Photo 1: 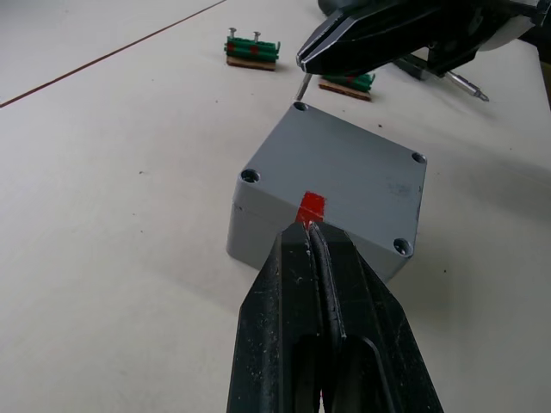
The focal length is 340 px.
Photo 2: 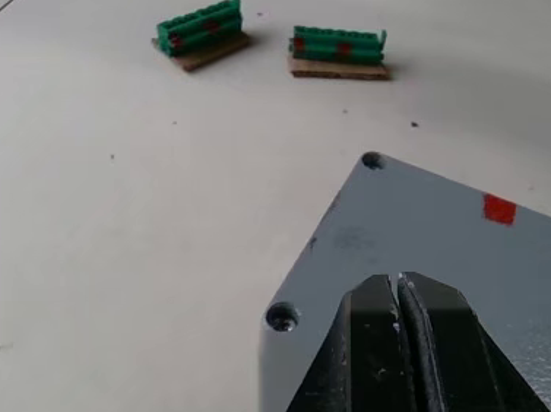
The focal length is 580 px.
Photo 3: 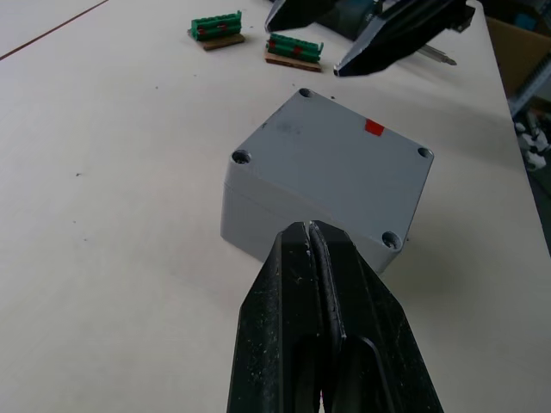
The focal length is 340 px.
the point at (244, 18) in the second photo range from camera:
12.8 inches
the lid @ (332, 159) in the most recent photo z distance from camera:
5.9 inches
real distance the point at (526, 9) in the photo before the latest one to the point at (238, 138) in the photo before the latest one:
8.8 inches
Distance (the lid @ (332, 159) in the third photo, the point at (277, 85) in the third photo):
5.7 inches
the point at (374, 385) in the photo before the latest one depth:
2.5 inches
